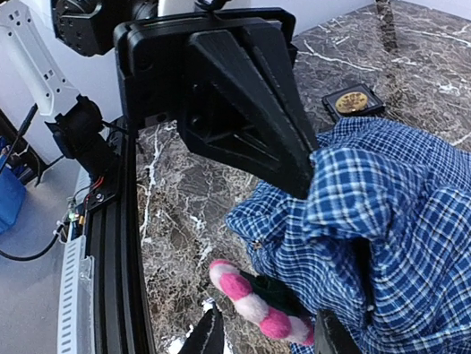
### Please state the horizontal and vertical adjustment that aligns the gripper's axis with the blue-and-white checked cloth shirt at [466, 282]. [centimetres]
right 6.7, up 1.4

